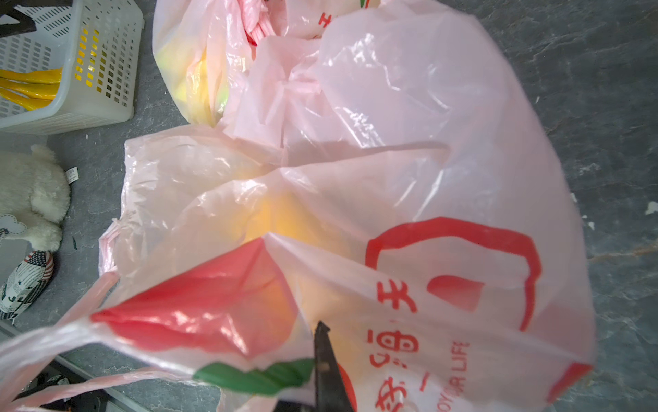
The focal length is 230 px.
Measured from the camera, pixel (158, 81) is 15.1 inches away.
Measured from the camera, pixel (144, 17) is 16.1 inches away.
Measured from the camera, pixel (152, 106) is 15.1 inches away.
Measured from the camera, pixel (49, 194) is 16.2 inches away.
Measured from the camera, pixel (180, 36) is 7.7 inches away.
